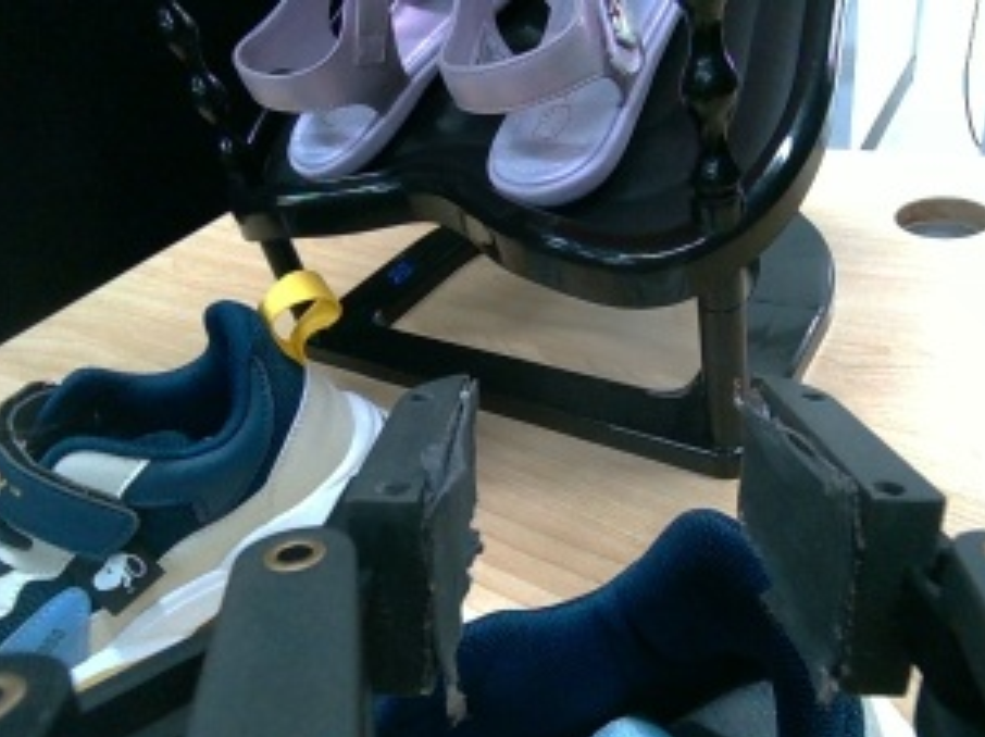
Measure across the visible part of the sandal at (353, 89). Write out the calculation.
Real size ~ 7.2 cm
Endpoints: (249, 89), (422, 89)
Apparent size = 422 - 249 = 173 px
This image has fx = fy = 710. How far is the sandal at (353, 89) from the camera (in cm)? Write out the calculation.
Depth = focal length * real size / apparent size = 710 * 7.2 / 173 = 29.5 cm
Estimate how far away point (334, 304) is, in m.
0.262
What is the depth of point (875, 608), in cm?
7.5
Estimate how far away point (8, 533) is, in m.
0.230
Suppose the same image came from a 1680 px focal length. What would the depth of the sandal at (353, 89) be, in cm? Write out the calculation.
Depth = focal length * real size / apparent size = 1680 * 7.2 / 173 = 69.9 cm
